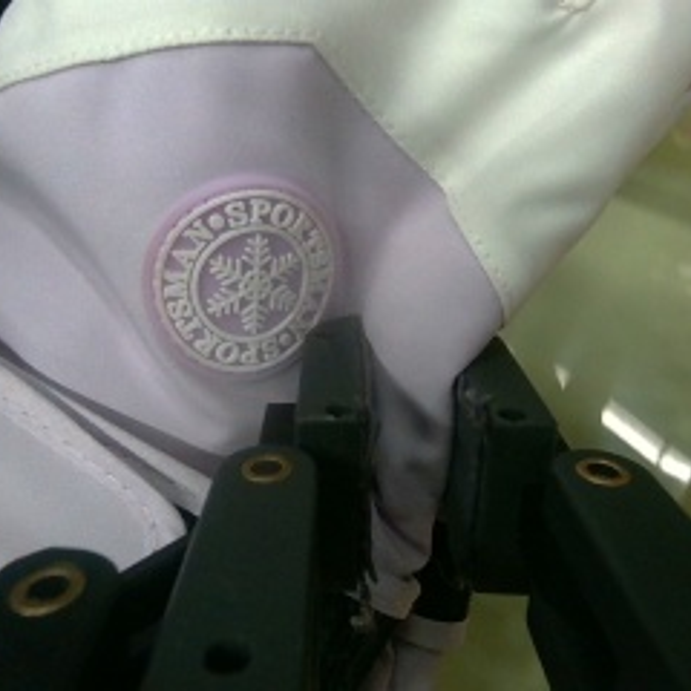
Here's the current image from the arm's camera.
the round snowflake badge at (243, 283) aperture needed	2.5 cm
